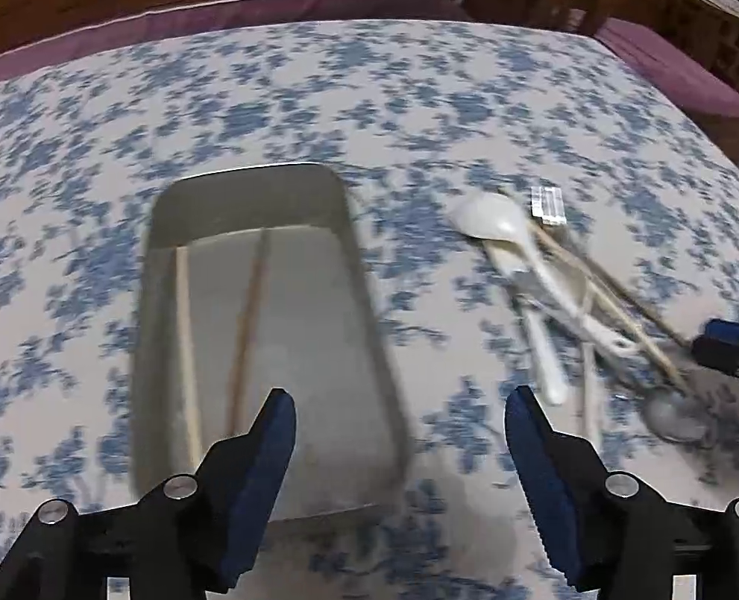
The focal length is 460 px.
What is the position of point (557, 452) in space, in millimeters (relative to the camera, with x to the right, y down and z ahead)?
(40, 33, 88)

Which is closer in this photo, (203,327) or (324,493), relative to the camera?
(324,493)

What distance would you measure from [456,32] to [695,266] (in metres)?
0.48

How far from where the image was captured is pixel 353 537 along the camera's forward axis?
0.20m

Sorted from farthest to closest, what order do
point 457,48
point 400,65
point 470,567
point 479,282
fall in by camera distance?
point 457,48, point 400,65, point 479,282, point 470,567

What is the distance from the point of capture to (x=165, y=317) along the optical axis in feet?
0.84

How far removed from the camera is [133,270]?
0.29 m

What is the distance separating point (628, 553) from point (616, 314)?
0.26 meters

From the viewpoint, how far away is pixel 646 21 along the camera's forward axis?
1.18m

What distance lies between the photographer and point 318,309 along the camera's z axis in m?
0.28

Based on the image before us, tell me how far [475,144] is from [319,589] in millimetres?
376

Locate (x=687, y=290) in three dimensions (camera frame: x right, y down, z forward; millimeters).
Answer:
(259, -6, 310)

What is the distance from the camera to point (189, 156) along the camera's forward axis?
371 millimetres

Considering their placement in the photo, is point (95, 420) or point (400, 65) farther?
point (400, 65)

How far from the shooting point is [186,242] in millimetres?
297

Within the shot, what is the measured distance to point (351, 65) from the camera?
487mm

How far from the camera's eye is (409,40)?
0.55 m

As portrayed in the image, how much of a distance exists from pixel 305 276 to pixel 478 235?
0.401 feet

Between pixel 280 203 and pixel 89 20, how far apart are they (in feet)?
3.91

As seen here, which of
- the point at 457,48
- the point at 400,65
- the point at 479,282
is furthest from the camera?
the point at 457,48

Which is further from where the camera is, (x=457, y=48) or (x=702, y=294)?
(x=457, y=48)

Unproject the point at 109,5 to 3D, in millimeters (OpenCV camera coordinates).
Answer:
(-737, -793, 919)

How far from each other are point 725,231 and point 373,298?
0.37 m
